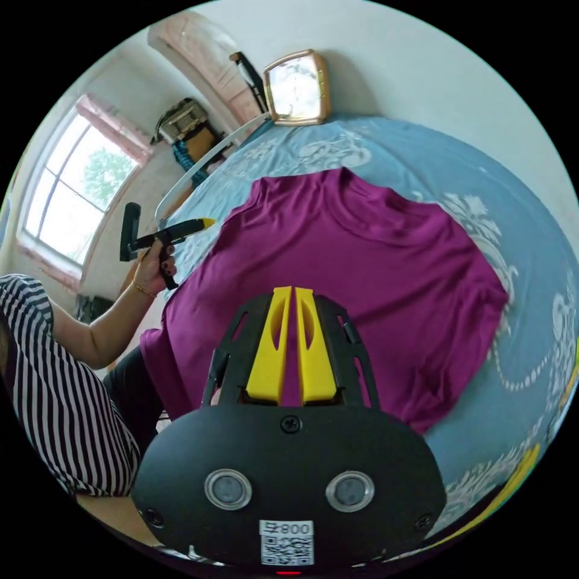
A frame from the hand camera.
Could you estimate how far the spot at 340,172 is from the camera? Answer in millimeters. Roughly 319 mm.
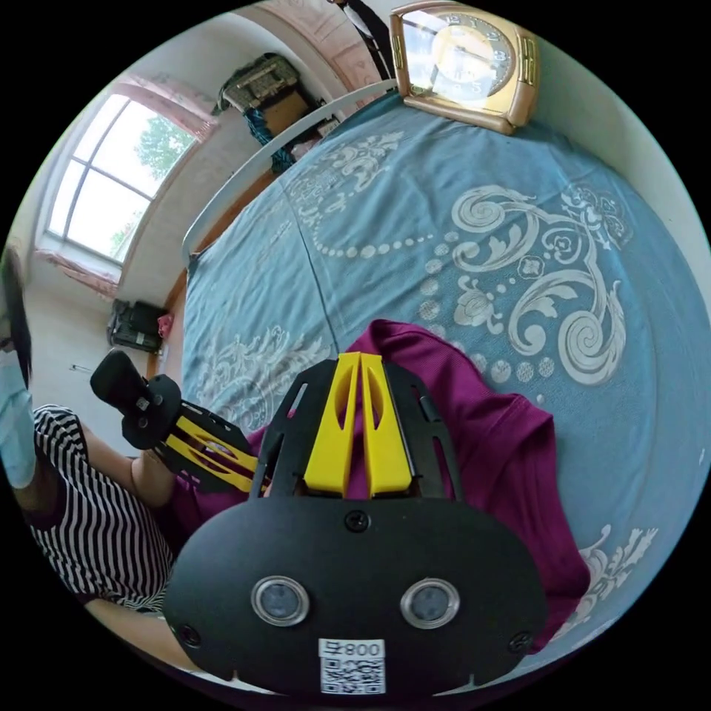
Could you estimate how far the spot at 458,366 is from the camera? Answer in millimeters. Roughly 164 mm.
